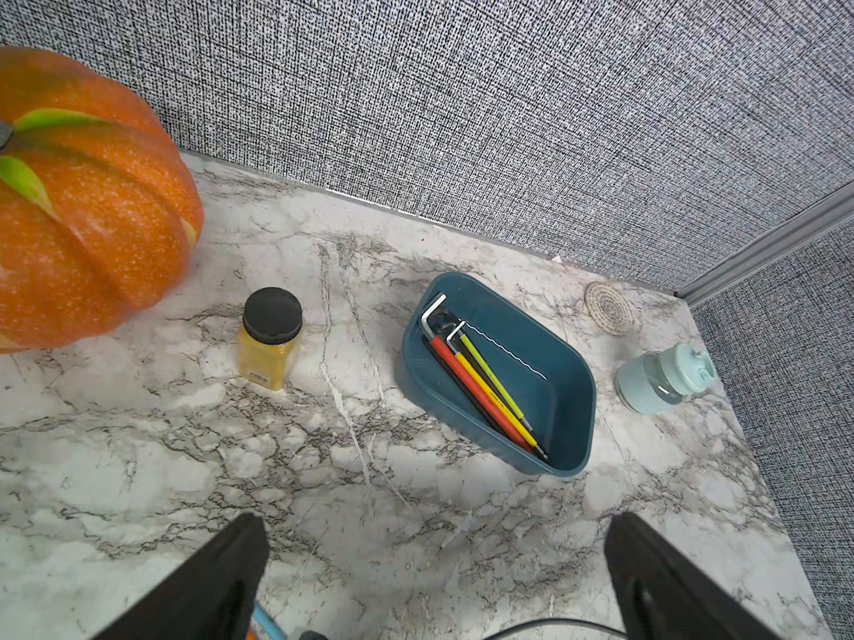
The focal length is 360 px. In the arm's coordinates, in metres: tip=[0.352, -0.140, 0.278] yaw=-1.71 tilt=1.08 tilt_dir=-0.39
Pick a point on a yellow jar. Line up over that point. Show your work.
Yellow jar: pixel (270, 323)
Where the gripper would land: (296, 550)
Offset right in the image ~ -0.058 m
Offset up in the image ~ 0.138 m
Image right, in the arm's axes = (cos(yaw), sin(yaw)) = (cos(-1.71), sin(-1.71)) = (-0.139, -0.990)
Image up, in the arm's axes = (-sin(yaw), cos(yaw)) = (0.990, -0.139)
Move = offset right * image right + offset up * image up = -0.058 * (-0.139, -0.990) + 0.138 * (0.990, -0.139) = (0.145, 0.038) m
New position = tip + move = (0.352, -0.140) + (0.145, 0.038) = (0.497, -0.102) m
Length of the move = sqrt(0.145**2 + 0.038**2) = 0.150 m
Lined up before the move (within 0.02 m)? 0.150 >= 0.02, so no
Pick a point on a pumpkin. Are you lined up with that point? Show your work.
Pumpkin: pixel (53, 228)
Where the gripper would land: (296, 550)
Offset right in the image ~ -0.191 m
Offset up in the image ~ 0.160 m
Image right, in the arm's axes = (cos(yaw), sin(yaw)) = (cos(-1.71), sin(-1.71)) = (-0.139, -0.990)
Image up, in the arm's axes = (-sin(yaw), cos(yaw)) = (0.990, -0.139)
Move = offset right * image right + offset up * image up = -0.191 * (-0.139, -0.990) + 0.160 * (0.990, -0.139) = (0.185, 0.167) m
New position = tip + move = (0.352, -0.140) + (0.185, 0.167) = (0.537, 0.027) m
Length of the move = sqrt(0.185**2 + 0.167**2) = 0.249 m
Lined up (within 0.02 m)? 0.249 >= 0.02, so no
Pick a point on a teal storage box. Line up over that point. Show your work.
Teal storage box: pixel (555, 394)
Where the gripper would land: (296, 550)
Offset right in the image ~ 0.306 m
Offset up in the image ~ 0.174 m
Image right, in the arm's axes = (cos(yaw), sin(yaw)) = (cos(-1.71), sin(-1.71)) = (-0.139, -0.990)
Image up, in the arm's axes = (-sin(yaw), cos(yaw)) = (0.990, -0.139)
Move = offset right * image right + offset up * image up = 0.306 * (-0.139, -0.990) + 0.174 * (0.990, -0.139) = (0.130, -0.327) m
New position = tip + move = (0.352, -0.140) + (0.130, -0.327) = (0.482, -0.467) m
Length of the move = sqrt(0.130**2 + (-0.327)**2) = 0.352 m
Lined up before the move (within 0.02 m)? 0.352 >= 0.02, so no
